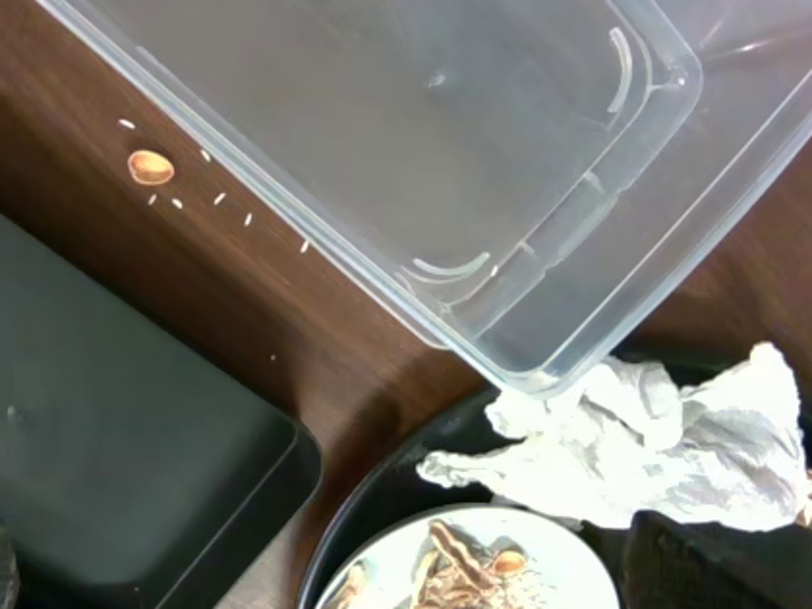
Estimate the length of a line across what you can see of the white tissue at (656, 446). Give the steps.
Real size: about 21.1 cm
Edge pixels: (418, 468), (801, 433)
Size in the image = sqrt((801 - 418)^2 + (468 - 433)^2) = 385 px
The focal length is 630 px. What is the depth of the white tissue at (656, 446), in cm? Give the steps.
Distance from the camera = focal length * real size / size in the image = 630 * 21.1 / 385 = 34.5 cm
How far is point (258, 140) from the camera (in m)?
0.298
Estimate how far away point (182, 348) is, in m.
0.320
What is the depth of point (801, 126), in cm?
22.4
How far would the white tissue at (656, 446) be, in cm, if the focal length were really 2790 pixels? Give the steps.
Distance from the camera = focal length * real size / size in the image = 2790 * 21.1 / 385 = 152.9 cm
